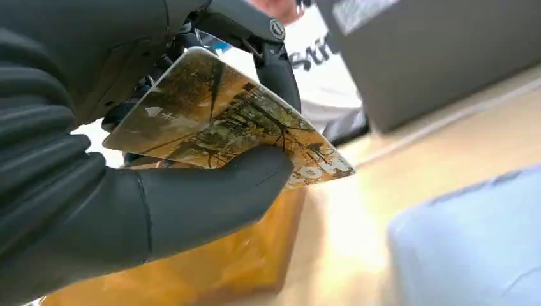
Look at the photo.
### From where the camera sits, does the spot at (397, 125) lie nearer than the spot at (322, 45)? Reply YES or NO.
YES

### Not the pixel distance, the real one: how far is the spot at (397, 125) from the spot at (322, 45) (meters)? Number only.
0.563

